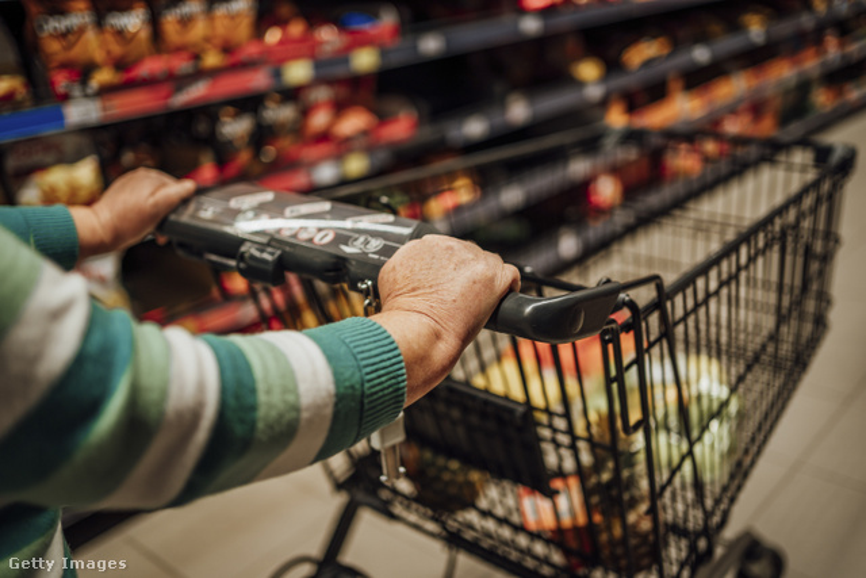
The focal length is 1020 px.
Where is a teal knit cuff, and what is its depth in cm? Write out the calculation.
Position in the image: (360, 379)
Opposite edges: (359, 317), (361, 439)
Size in the image = √((361 − 359)² + (439 − 317)²) = 122 px
True size ≈ 9.0 cm
Distance from the camera = focal length × true size ÷ size in the image = 1020 × 9.0 ÷ 122 = 75.2 cm
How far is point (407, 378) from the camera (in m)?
0.775
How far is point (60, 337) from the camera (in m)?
0.659
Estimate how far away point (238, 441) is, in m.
0.710
